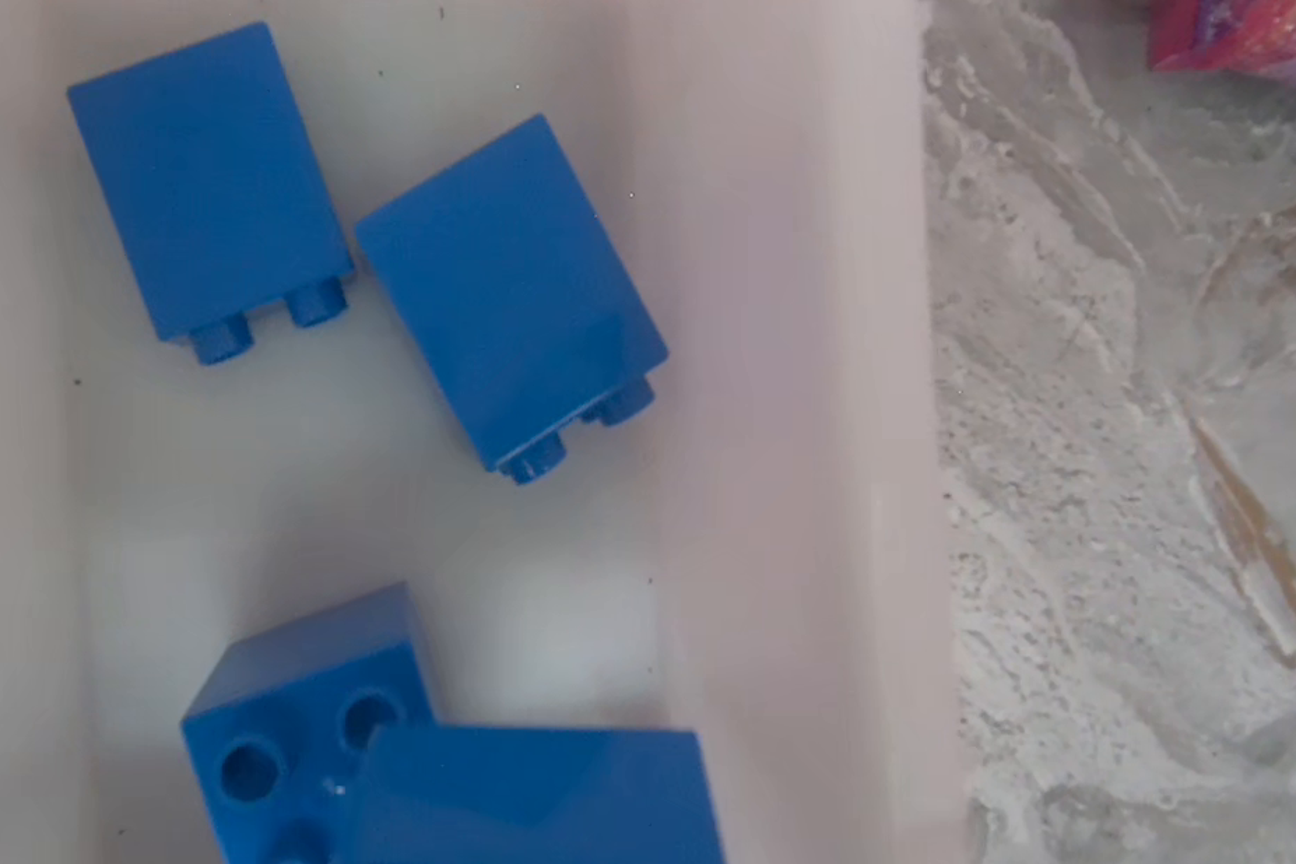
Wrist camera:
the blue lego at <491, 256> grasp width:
1.2 inches
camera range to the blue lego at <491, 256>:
5.3 inches
